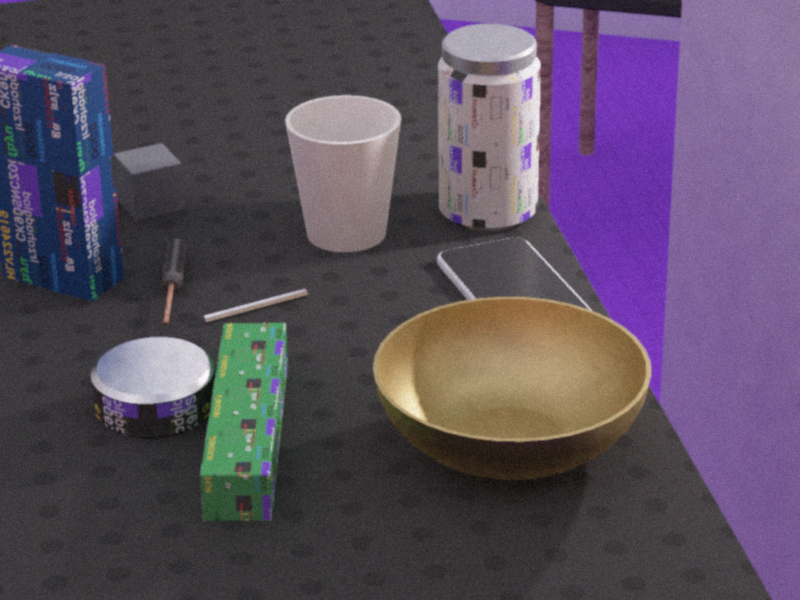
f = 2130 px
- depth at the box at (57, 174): 5.2 ft.
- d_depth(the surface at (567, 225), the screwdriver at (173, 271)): 6.3 ft.
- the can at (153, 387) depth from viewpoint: 4.7 ft.
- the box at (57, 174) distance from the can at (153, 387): 0.7 ft.
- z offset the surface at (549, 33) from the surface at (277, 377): 6.0 ft.
